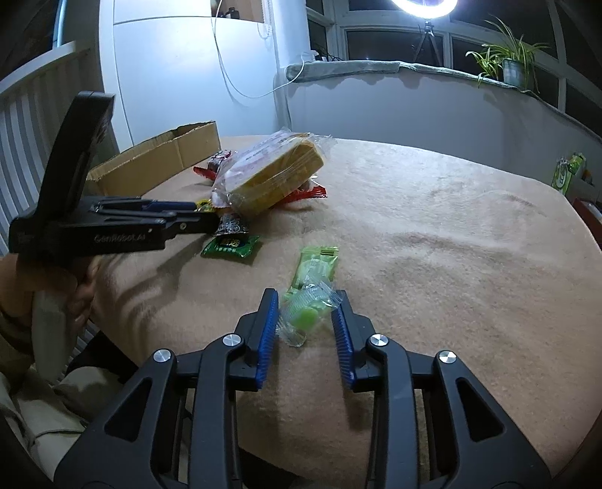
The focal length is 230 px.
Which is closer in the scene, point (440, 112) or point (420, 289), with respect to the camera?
point (420, 289)

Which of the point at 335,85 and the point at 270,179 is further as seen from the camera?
the point at 335,85

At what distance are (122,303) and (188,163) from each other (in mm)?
278

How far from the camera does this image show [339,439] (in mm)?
74

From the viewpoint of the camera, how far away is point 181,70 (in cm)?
42.0

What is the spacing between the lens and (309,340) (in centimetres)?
11.5

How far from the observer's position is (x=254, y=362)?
0.234ft

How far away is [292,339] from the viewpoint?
11.6 centimetres

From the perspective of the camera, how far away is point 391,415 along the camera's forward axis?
0.148 ft

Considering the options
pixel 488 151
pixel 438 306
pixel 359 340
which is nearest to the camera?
pixel 359 340

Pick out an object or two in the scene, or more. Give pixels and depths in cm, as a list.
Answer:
- light green wrapped snack [310,290]: 12.6 cm

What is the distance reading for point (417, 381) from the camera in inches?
2.45

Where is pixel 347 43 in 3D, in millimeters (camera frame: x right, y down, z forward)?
(294, -1238, 1046)

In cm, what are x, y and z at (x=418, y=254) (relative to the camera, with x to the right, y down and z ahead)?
(8.6, 1.0, 15.4)

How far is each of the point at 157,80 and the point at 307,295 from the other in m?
0.594

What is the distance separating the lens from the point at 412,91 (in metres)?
0.571

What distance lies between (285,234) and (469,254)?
5.86 inches

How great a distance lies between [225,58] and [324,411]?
810 mm
